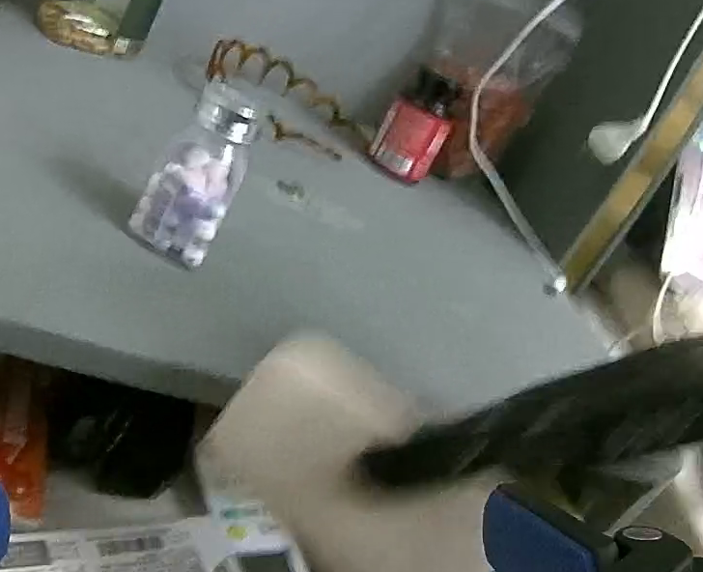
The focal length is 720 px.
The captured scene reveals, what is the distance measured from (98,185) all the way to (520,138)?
526 mm

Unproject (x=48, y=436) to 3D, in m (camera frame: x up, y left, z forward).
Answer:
(-0.084, 0.170, 0.386)

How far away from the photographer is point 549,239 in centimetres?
73.9

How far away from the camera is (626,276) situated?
761 millimetres

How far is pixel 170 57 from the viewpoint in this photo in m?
0.68

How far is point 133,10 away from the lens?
1.942 ft

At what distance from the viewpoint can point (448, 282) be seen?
1.787 ft

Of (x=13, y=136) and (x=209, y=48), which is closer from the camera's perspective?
(x=13, y=136)

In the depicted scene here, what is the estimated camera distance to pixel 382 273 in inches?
19.33

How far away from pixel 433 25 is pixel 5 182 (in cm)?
52.5

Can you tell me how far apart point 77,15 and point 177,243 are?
332 millimetres

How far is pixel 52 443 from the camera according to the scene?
0.39 metres

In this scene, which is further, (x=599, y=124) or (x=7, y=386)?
(x=599, y=124)

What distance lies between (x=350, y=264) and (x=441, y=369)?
98mm

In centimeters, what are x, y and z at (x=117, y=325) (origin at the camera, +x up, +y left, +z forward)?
(-1.7, 10.3, 31.5)

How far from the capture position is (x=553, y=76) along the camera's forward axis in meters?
0.76

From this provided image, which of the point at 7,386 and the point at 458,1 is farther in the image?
the point at 458,1

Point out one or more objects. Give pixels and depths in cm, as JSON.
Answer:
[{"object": "small meter", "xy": [262, 568], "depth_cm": 39.6}, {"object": "red bottle", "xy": [413, 128], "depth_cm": 68.3}, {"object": "pill bottle", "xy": [189, 191], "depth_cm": 36.2}]
